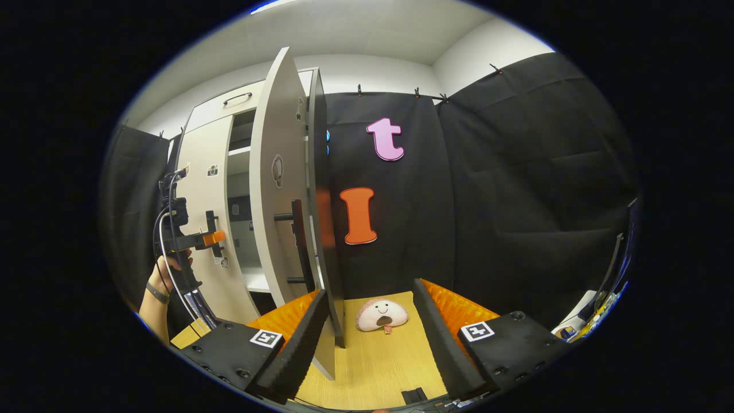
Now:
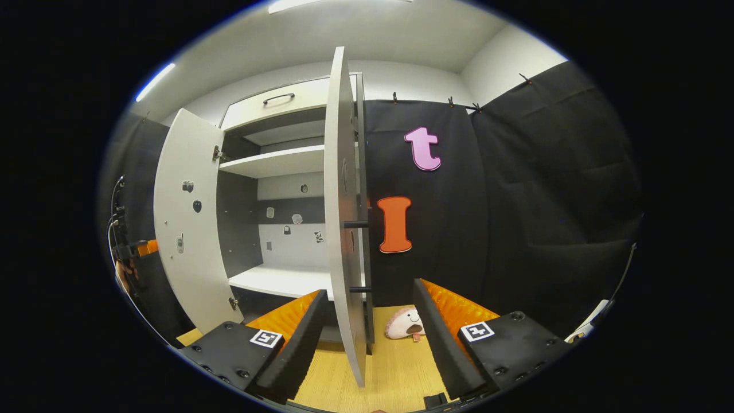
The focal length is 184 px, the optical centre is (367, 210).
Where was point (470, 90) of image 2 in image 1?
[440, 81]
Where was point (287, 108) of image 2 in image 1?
[244, 107]
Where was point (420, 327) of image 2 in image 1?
[389, 318]
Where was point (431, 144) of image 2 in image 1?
[394, 135]
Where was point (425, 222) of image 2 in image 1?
[389, 212]
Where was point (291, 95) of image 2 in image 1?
[249, 94]
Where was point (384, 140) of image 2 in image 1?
[346, 132]
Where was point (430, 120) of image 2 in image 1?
[394, 111]
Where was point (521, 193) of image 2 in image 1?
[488, 181]
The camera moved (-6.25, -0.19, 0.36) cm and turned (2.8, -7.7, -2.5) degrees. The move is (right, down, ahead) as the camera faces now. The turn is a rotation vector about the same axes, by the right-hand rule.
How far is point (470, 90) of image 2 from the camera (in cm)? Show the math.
In image 1: (440, 81)
Lens distortion: too large to triangulate
Depth ≈ 128.9 cm
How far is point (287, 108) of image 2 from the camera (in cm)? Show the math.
In image 1: (244, 107)
Lens distortion: too large to triangulate
Depth ≈ 46.0 cm
